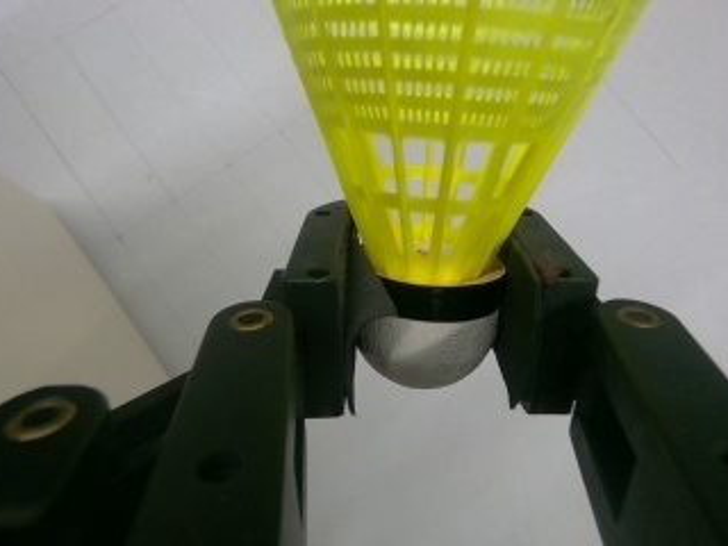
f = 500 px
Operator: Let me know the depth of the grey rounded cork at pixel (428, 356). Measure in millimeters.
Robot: 95 mm.
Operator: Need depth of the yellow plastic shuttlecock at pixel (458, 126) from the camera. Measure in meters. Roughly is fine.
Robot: 0.07 m.
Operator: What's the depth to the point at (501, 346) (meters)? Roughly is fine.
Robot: 0.10 m.
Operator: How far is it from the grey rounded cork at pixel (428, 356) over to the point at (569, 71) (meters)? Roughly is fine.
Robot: 0.06 m.
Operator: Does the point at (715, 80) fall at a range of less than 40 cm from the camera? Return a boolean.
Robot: True
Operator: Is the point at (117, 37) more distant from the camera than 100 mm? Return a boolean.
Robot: True
